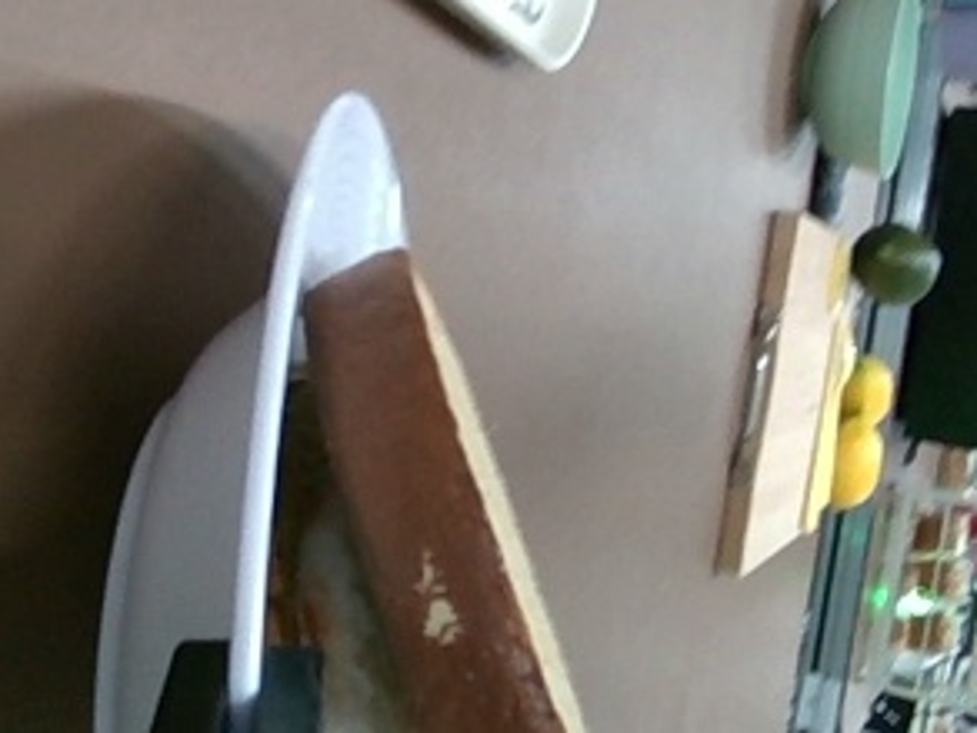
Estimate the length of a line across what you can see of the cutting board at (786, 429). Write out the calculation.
Real size ≈ 23.4 cm
Edges: (765, 558), (820, 223)
Apparent size = √((820 − 765)² + (558 − 223)²) = 339 px
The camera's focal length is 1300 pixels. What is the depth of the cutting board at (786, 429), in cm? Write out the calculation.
Depth = focal length × real size ÷ apparent size = 1300 × 23.4 ÷ 339 = 89.7 cm
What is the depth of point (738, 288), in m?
0.755
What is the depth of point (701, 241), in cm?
65.4
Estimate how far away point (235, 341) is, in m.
0.199
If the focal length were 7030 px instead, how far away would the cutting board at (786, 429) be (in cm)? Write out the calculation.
Depth = focal length × real size ÷ apparent size = 7030 × 23.4 ÷ 339 = 485.3 cm
